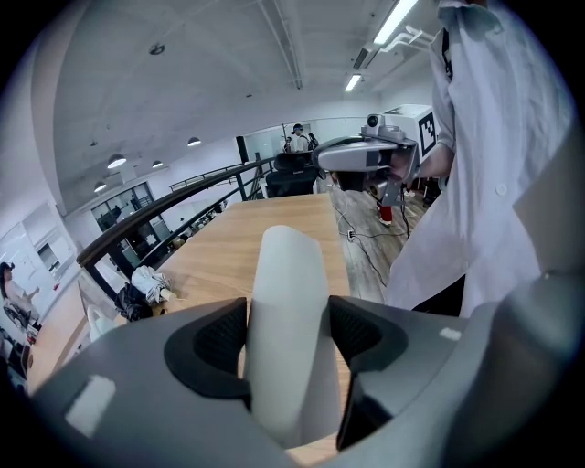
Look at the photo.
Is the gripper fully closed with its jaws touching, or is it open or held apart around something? Held apart around a white object
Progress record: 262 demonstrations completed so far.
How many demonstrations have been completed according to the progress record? A total of 262 demonstrations have been completed.
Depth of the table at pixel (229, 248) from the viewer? 57 cm
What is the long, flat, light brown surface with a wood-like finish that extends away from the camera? A wooden table
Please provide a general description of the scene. The photograph shows a bright indoor room with white walls and ceiling lights, viewed through a wide-angle lens above a wooden table. A person in a light-coloured shirt stands on the right beside a handheld device bearing a black-and-white marker. A dark railing runs along the left, and other people are visible in the background.
